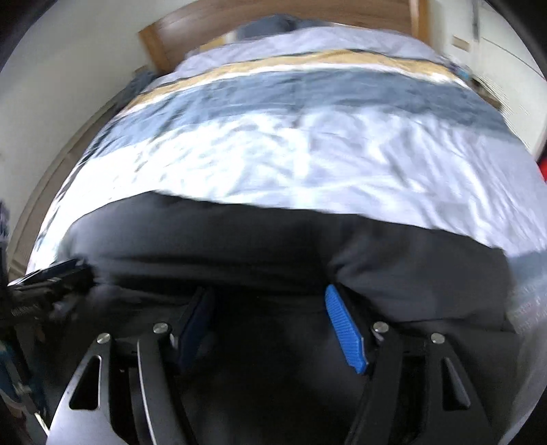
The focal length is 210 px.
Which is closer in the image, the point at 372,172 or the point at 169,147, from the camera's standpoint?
the point at 372,172

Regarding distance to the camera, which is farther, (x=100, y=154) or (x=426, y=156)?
(x=100, y=154)

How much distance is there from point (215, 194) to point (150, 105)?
0.760 m

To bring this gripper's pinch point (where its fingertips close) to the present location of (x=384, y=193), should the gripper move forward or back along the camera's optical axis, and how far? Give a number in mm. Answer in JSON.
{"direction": "forward", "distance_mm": 98}

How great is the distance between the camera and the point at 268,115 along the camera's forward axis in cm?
37.7

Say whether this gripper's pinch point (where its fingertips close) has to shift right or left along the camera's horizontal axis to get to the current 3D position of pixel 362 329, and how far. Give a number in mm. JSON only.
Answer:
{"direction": "right", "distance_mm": 36}

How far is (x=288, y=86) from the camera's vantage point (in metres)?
0.452

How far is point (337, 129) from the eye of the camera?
311 mm

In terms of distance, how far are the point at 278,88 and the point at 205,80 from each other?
1.359 ft

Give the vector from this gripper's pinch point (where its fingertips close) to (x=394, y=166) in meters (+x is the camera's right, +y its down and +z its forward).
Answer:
(0.169, -0.124, 0.114)

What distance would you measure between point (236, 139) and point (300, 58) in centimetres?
59.1

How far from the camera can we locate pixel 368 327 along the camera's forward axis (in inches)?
2.85

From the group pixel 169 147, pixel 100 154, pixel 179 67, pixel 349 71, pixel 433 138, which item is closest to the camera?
pixel 433 138

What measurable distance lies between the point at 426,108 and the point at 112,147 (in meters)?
0.939

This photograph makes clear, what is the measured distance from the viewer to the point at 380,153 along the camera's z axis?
262 mm

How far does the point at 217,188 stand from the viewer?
0.294 m

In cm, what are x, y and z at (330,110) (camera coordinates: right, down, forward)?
(11.6, -23.2, 34.9)

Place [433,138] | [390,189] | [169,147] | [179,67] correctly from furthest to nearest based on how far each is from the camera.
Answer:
[179,67]
[169,147]
[433,138]
[390,189]

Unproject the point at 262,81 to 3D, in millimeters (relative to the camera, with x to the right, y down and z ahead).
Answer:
(-25, -433, 502)

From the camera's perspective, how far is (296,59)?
0.607 meters

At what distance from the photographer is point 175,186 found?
319 millimetres

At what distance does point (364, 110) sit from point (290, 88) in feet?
0.691

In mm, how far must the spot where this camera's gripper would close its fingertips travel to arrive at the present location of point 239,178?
205

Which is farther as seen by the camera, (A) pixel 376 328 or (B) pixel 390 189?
(B) pixel 390 189

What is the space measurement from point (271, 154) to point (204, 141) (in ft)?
0.522

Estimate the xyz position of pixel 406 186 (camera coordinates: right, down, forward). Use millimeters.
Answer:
(172, -56, 223)

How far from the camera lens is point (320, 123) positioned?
1.078 feet
